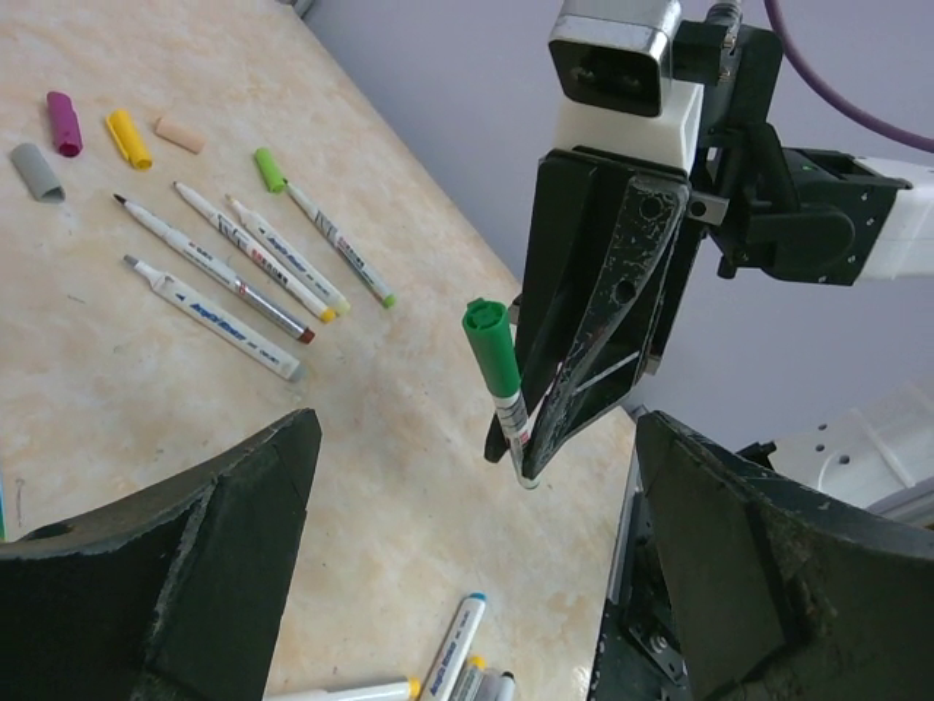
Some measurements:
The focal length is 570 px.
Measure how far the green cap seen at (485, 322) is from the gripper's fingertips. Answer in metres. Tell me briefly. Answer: It measures 0.027 meters.
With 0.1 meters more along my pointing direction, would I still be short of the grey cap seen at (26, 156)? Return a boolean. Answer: true
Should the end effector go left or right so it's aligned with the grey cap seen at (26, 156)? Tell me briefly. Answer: Looks like left.
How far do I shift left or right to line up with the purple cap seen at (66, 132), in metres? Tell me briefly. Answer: Estimate: 0.229 meters left.
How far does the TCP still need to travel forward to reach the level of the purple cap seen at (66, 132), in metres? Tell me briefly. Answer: About 0.210 meters along the axis.
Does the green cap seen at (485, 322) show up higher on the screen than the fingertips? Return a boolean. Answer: True.
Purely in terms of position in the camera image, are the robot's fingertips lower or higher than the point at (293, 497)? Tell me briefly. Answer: The robot's fingertips are higher in the camera image.
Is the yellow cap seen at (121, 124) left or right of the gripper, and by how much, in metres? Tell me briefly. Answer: About 0.222 meters left.
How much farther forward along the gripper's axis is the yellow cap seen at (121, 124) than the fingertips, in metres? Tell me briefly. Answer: Looks like 0.248 meters.
